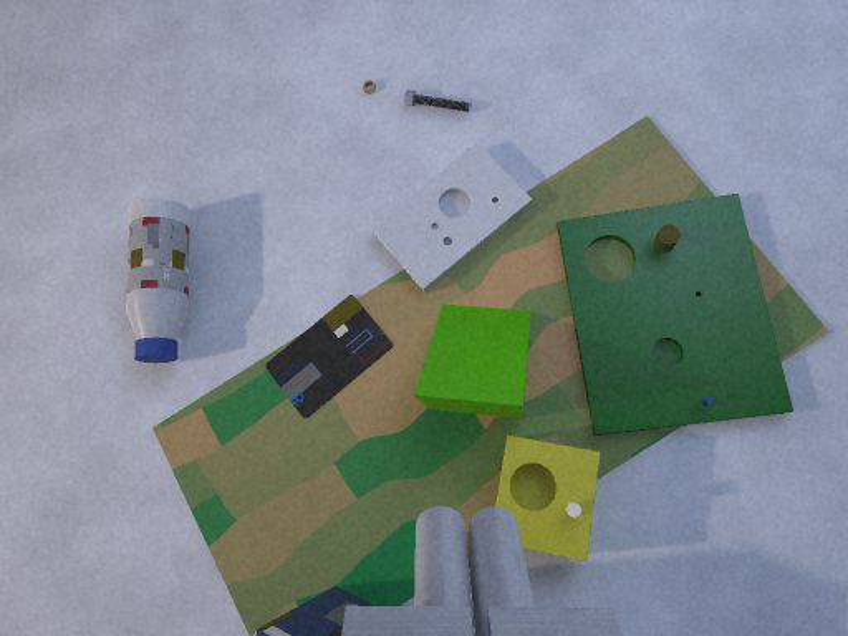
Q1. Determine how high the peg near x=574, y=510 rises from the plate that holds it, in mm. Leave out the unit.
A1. 13

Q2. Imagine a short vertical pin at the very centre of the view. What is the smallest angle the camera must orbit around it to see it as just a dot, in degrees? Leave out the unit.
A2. 16

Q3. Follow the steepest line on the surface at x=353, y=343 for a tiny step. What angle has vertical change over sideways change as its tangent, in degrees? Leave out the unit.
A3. 0

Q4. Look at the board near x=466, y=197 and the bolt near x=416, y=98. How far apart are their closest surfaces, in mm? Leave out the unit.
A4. 32

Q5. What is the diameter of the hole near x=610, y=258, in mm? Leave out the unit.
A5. 36

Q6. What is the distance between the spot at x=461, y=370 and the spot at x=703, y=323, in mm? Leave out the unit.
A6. 175

